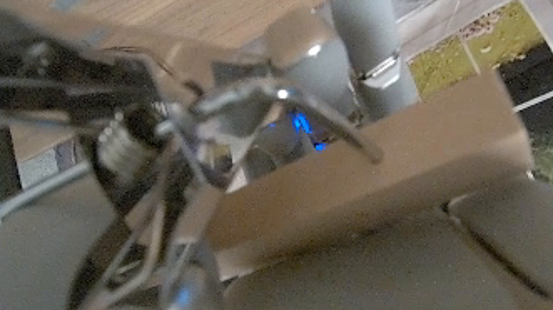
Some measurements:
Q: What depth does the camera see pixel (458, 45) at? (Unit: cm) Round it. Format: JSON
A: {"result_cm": 47}
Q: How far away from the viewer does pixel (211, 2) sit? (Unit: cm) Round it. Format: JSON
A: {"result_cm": 52}
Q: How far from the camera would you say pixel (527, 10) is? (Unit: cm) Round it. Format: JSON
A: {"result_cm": 44}
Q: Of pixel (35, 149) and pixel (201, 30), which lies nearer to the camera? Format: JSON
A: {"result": "pixel (201, 30)"}
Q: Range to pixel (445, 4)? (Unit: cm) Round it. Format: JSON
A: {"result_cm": 50}
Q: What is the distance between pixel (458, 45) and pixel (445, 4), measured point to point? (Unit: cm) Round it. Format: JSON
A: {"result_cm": 7}
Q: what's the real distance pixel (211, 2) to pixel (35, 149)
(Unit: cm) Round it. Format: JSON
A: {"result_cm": 55}
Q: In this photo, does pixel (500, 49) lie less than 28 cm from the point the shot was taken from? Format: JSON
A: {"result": false}
